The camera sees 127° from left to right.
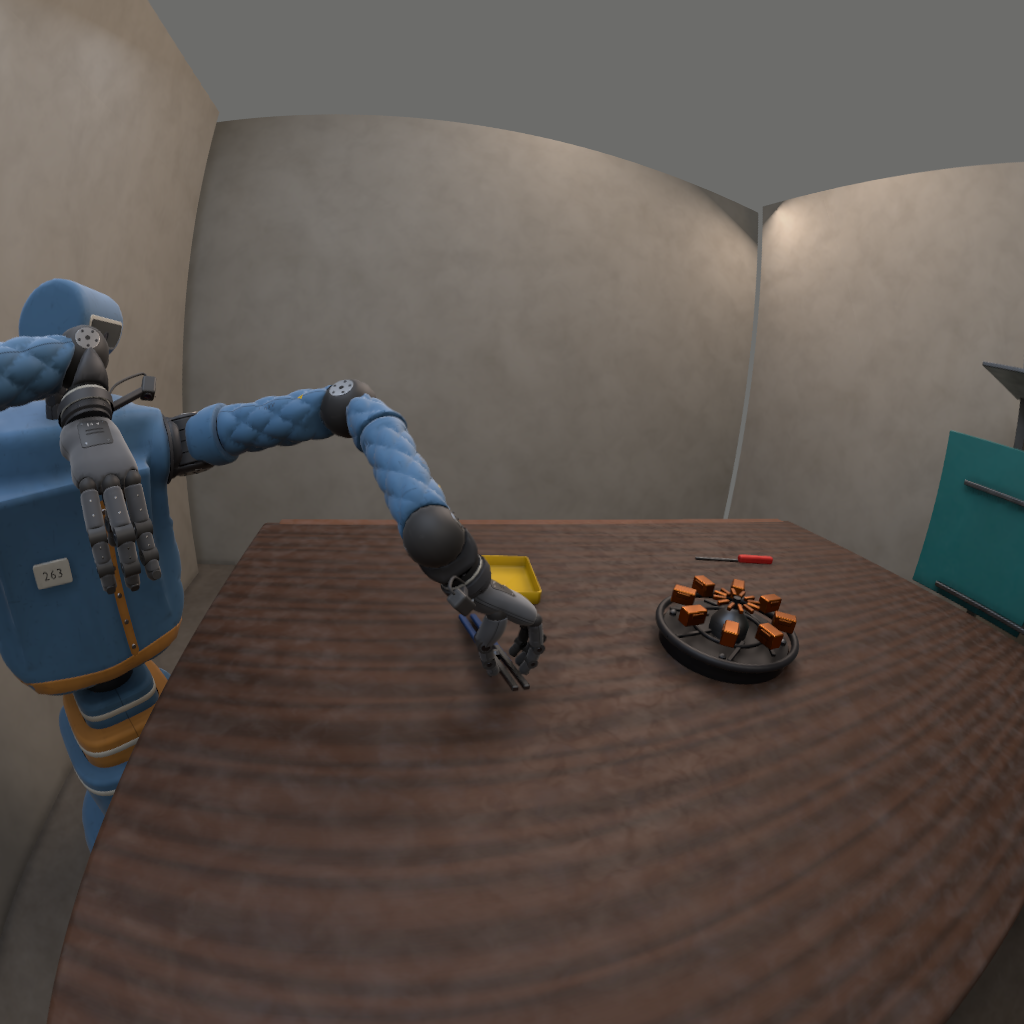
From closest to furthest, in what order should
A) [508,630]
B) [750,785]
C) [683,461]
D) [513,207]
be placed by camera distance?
[750,785] → [508,630] → [513,207] → [683,461]

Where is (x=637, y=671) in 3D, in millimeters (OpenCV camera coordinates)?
(205, 260, 703)

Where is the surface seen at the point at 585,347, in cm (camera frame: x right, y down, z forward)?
(43.9, -98.3, 261.5)

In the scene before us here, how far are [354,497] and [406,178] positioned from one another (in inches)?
73.00

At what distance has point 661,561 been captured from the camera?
3.855ft

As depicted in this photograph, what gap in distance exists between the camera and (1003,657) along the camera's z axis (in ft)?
2.136

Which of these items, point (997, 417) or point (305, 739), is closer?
point (305, 739)

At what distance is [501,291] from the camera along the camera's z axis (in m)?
2.388

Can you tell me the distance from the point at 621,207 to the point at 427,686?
2.882 meters

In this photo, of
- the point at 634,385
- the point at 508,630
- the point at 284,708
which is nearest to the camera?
the point at 284,708

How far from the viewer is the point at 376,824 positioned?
0.389 meters

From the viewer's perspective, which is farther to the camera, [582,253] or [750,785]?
[582,253]

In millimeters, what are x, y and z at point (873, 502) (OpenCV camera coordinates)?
(1943, -51, 1949)

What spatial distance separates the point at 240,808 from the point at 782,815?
620 millimetres

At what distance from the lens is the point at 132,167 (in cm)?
98.9

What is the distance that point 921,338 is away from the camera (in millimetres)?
1552

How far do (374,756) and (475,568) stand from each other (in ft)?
0.866

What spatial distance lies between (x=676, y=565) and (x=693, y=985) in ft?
3.313

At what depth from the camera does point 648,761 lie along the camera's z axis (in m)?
0.510

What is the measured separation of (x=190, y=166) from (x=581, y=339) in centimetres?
243.1

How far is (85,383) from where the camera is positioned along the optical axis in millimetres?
304

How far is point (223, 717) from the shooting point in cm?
48.7

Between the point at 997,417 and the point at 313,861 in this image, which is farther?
the point at 997,417
